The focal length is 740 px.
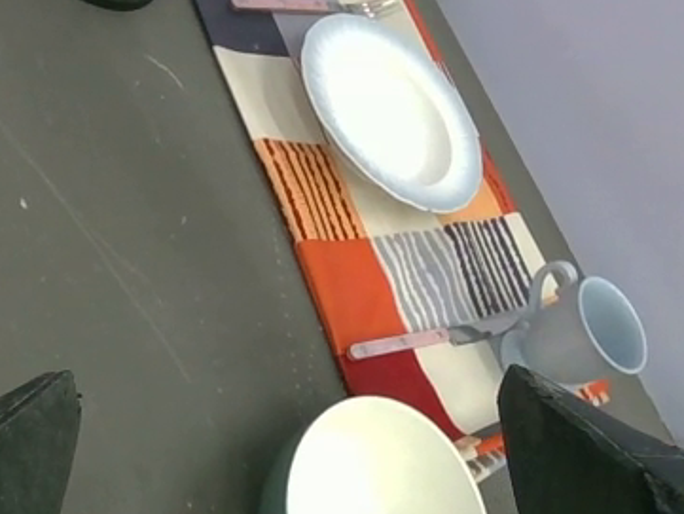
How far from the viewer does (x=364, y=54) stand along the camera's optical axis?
709 millimetres

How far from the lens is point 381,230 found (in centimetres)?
64.8

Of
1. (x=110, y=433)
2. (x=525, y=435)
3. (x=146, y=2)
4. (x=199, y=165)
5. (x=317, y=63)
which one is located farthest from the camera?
(x=317, y=63)

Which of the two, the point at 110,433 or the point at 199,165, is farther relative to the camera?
the point at 199,165

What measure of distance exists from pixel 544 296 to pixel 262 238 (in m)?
0.314

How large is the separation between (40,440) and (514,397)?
86 mm

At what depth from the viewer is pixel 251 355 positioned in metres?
0.506

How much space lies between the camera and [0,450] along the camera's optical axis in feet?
0.348

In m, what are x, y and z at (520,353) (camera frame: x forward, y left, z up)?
(0.673, -0.158, -0.087)

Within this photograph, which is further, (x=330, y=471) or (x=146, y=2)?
(x=146, y=2)

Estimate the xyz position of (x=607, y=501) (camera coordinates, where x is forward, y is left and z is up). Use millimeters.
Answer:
(100, -35, -33)

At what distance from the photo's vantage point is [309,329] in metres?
0.552

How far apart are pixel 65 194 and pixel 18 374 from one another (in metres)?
0.128

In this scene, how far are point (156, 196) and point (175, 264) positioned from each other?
0.176ft

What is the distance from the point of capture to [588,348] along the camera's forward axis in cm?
60.8

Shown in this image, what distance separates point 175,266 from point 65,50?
178mm

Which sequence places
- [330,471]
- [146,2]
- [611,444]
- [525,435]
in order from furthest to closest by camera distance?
[146,2] → [330,471] → [525,435] → [611,444]

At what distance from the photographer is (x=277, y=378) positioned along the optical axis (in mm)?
511

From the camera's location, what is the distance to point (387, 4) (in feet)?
2.677

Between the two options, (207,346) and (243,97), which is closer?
(207,346)

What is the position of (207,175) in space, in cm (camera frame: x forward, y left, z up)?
(55.5, 10.2, 6.1)

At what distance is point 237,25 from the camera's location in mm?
652

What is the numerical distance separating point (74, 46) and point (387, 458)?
0.366 meters
